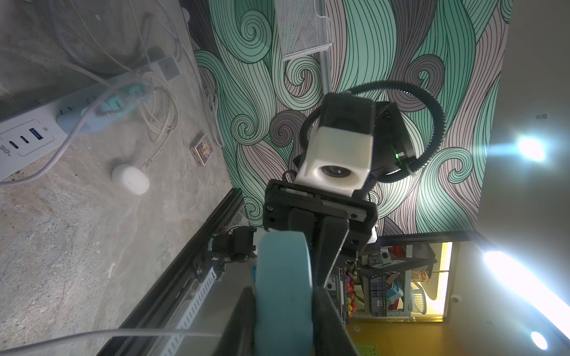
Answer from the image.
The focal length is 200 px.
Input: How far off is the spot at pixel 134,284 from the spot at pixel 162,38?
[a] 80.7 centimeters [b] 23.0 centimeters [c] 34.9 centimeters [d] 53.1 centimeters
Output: d
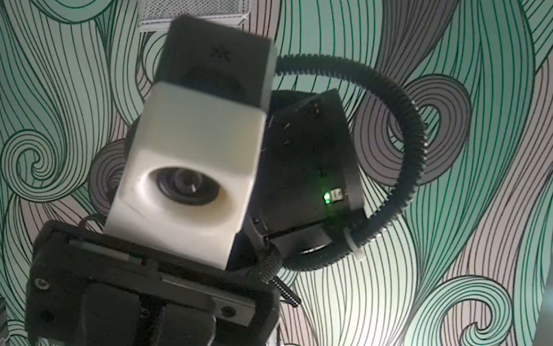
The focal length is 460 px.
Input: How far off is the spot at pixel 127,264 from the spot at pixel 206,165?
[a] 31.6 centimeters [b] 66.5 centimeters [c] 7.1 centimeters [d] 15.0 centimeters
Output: c
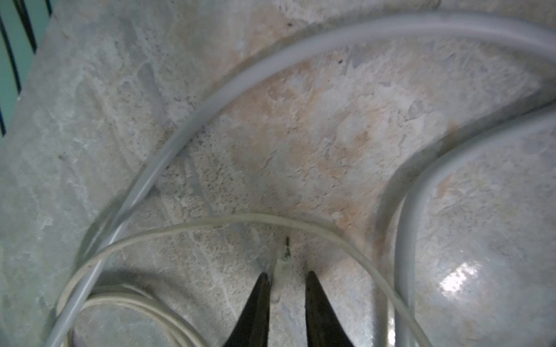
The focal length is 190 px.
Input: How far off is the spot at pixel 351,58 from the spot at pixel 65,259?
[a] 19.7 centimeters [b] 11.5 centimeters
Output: a
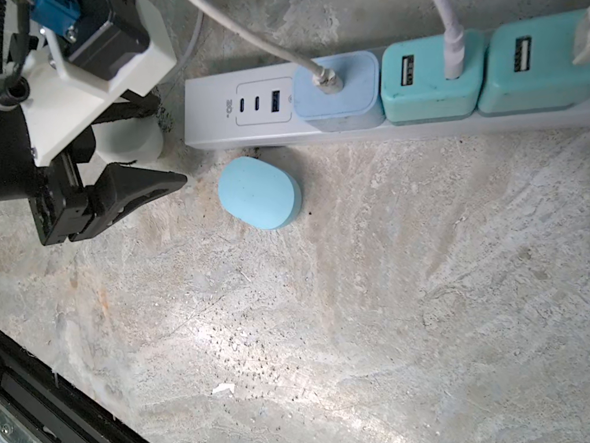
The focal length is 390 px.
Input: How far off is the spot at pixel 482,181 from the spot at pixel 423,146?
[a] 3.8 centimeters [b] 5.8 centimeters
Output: a
